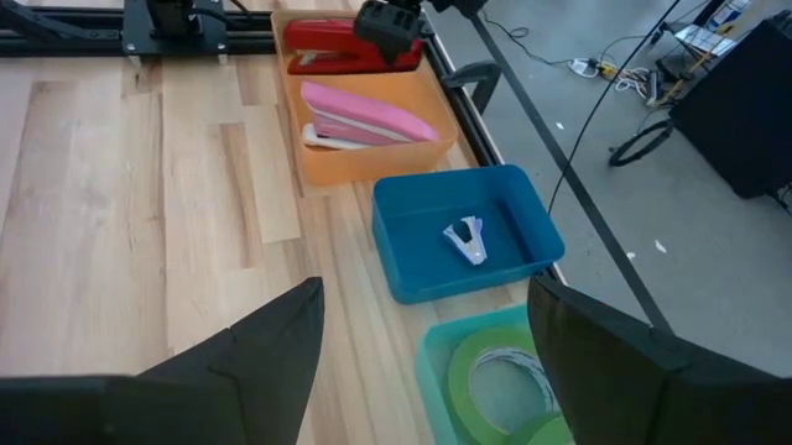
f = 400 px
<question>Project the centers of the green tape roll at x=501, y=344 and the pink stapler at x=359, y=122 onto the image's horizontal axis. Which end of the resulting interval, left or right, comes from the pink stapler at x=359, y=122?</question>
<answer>left</answer>
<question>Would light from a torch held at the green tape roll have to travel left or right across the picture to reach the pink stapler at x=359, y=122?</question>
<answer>left</answer>
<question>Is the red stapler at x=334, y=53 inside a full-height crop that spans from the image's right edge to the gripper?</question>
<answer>no</answer>
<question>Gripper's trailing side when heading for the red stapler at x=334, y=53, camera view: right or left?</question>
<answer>right</answer>
